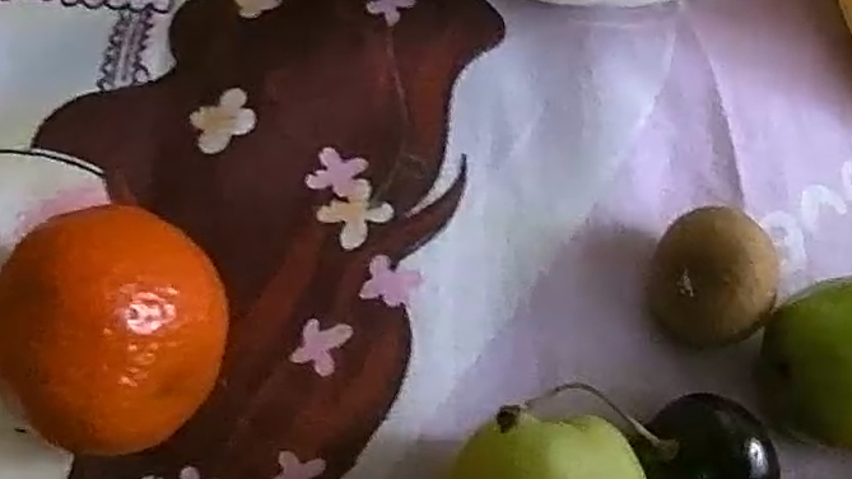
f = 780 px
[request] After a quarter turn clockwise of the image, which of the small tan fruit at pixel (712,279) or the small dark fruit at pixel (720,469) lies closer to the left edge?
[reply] the small dark fruit
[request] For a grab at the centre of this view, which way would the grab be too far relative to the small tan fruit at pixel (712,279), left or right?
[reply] left
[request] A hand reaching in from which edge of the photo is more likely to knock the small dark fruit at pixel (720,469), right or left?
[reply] right
